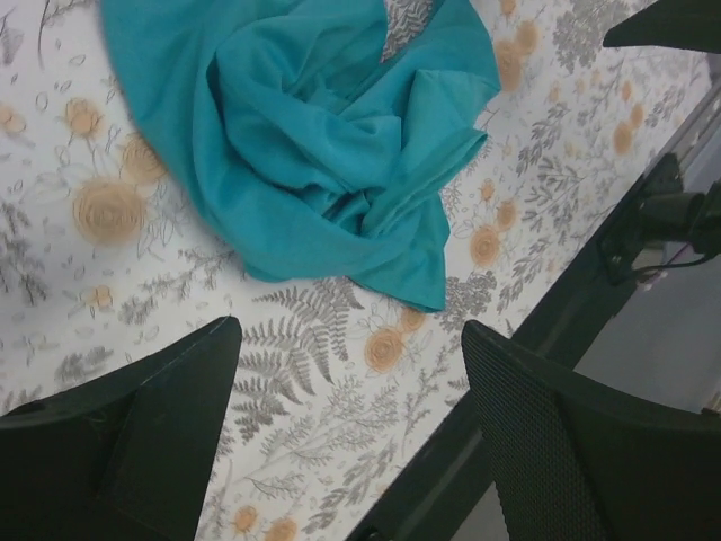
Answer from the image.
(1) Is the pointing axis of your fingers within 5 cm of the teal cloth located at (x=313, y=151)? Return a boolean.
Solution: true
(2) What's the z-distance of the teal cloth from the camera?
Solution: 23.4 cm.
